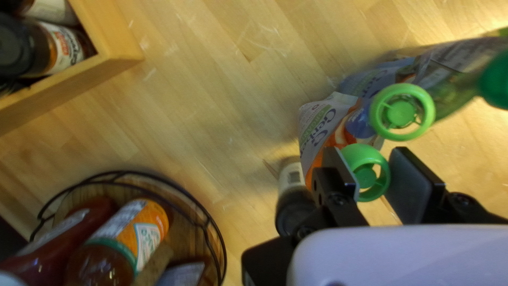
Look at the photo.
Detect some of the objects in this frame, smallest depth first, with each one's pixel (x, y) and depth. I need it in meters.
- black spice jar: [28, 48]; 0.193 m
- green capped bottle: [453, 73]; 0.195 m
- orange labeled sauce bottle: [43, 262]; 0.231 m
- orange labeled sauce bottle: [113, 255]; 0.233 m
- wooden box: [118, 50]; 0.257 m
- round wire-rimmed wooden tray: [193, 235]; 0.335 m

